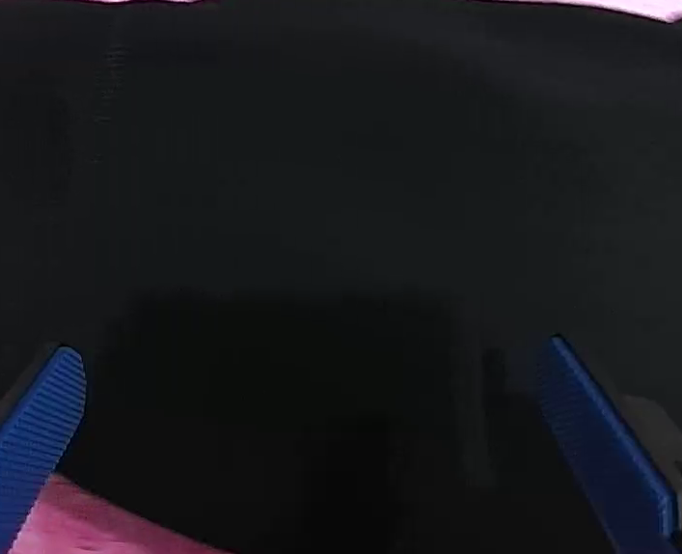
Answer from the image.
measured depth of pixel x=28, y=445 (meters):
0.089
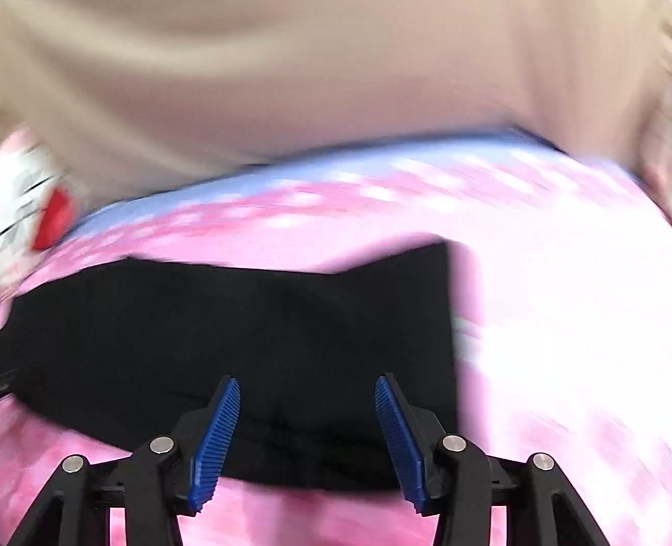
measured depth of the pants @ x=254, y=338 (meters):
0.228
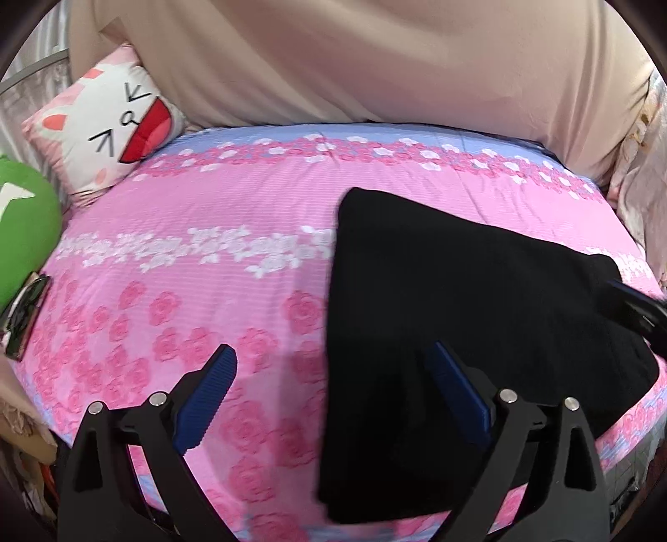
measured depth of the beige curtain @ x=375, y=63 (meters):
0.347
